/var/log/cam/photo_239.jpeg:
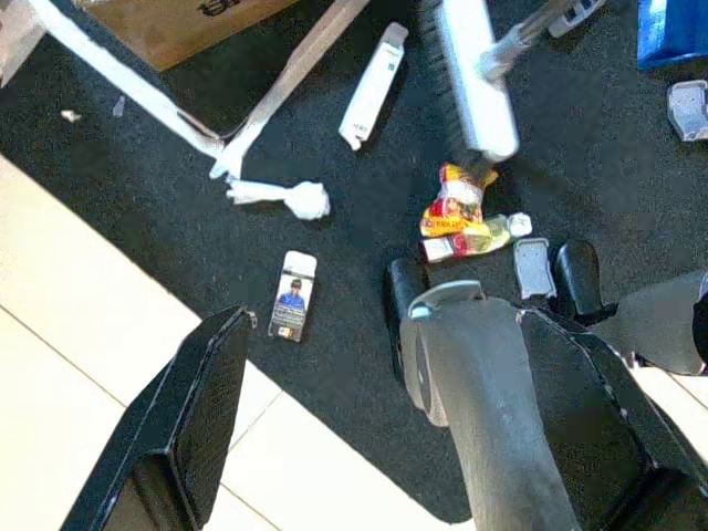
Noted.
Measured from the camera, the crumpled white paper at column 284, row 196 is 62.1 cm away.
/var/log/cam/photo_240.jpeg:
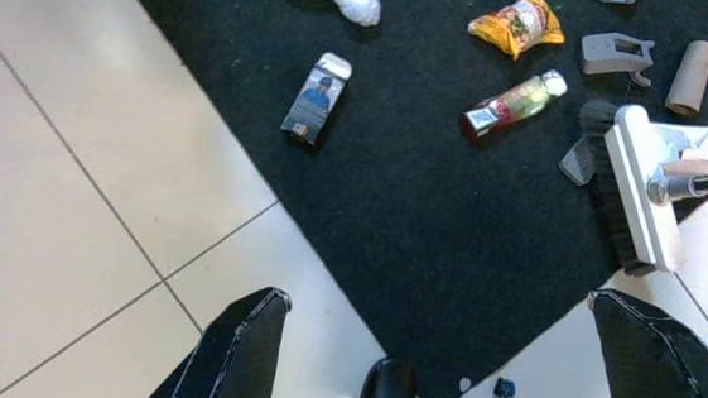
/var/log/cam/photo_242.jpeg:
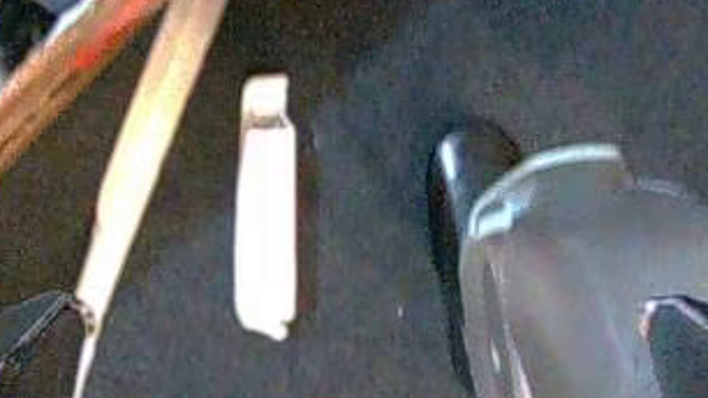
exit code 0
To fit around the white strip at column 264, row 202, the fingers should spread 4.3 cm.
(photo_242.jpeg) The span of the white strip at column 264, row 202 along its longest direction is 17.5 cm.
